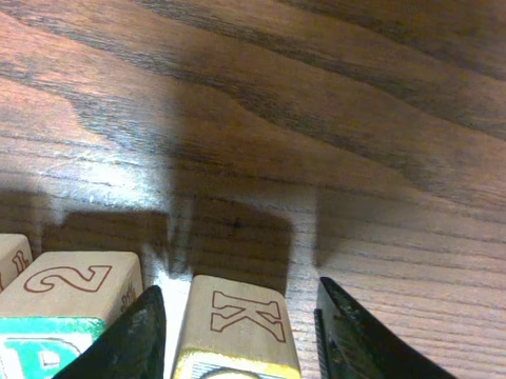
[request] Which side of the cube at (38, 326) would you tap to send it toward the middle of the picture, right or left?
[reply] left
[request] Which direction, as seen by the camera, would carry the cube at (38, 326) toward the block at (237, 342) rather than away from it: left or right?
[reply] right
